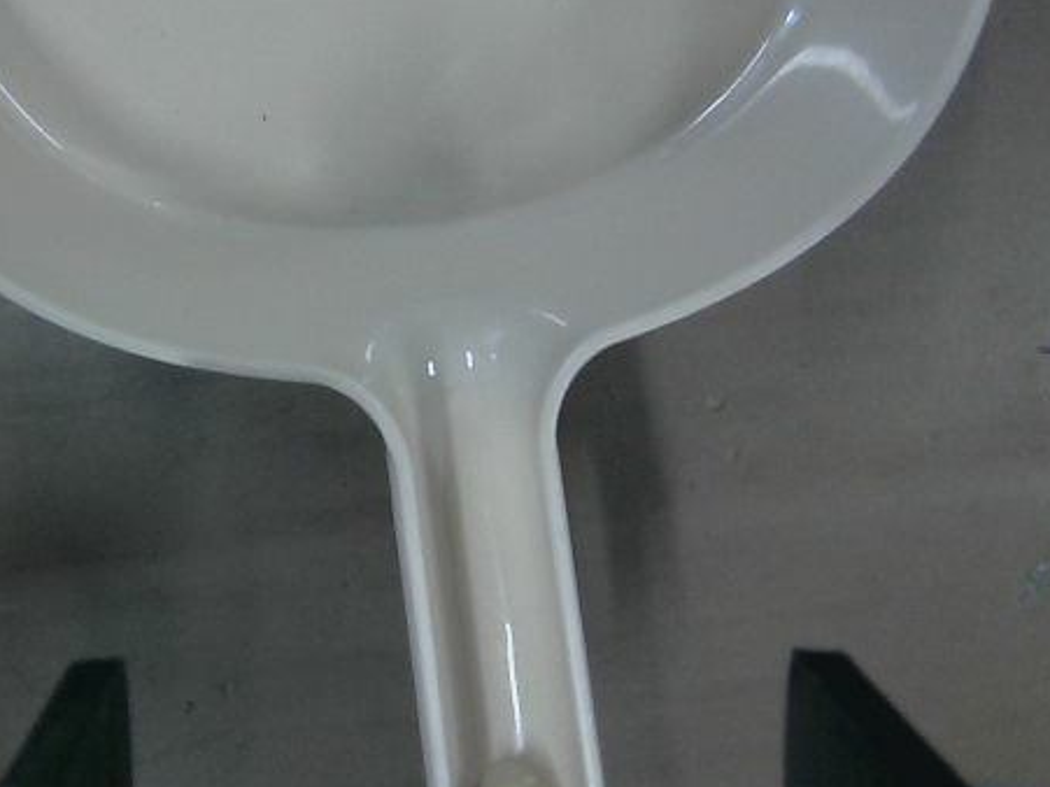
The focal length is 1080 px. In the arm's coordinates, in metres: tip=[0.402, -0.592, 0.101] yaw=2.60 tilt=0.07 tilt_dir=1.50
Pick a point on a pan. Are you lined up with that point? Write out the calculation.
Pan: at (394, 68)
Going straight down, the gripper lands at: (431, 583)
Error right in the image ≈ -0.001 m
Error up in the image ≈ 0.091 m
Image right, in the arm's axes = (cos(yaw), sin(yaw)) = (cos(2.60), sin(2.60)) = (-0.857, 0.516)
Image up, in the arm's axes = (-sin(yaw), cos(yaw)) = (-0.516, -0.857)
Move = error right · image right + error up · image up = -0.001 · (-0.857, 0.516) + 0.091 · (-0.516, -0.857) = (-0.046, -0.079) m
Goal = tip + move = (0.402, -0.592) + (-0.046, -0.079) = (0.356, -0.671) m
Distance to move = √((-0.046)² + (-0.079)²) = 0.091 m
Lined up (within 0.02 m)? 0.091 ≥ 0.02, so no
